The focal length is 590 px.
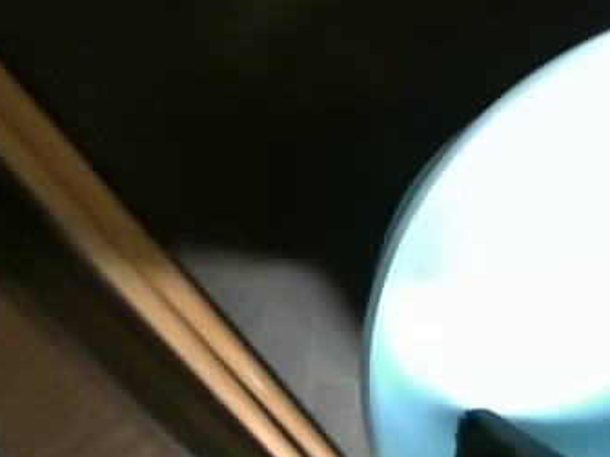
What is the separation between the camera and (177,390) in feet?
0.509

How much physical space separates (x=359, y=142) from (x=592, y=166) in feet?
0.174

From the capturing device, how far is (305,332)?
0.156 metres

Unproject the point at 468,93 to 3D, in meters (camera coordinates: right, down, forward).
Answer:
(0.038, -0.032, 0.147)

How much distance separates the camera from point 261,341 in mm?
156

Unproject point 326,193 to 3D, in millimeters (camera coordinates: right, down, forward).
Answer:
(5, -8, 149)

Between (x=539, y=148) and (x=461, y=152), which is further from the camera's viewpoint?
(x=539, y=148)

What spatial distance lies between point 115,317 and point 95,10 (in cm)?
7.7

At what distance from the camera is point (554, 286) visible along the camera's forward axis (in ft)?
0.510

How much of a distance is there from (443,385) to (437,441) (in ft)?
0.052

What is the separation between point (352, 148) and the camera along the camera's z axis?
0.147 metres

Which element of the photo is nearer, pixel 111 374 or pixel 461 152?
pixel 461 152

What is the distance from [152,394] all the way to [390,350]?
0.063 metres

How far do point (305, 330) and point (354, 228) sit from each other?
0.097 ft

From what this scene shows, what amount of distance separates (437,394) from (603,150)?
0.070 m

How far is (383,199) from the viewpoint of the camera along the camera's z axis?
15.1 centimetres

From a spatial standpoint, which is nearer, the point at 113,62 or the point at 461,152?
the point at 461,152

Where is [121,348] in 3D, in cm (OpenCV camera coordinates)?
(-4.9, 3.2, 15.1)

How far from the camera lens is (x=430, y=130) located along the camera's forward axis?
0.487ft

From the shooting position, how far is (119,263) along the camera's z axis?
0.144 m

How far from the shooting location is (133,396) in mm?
154
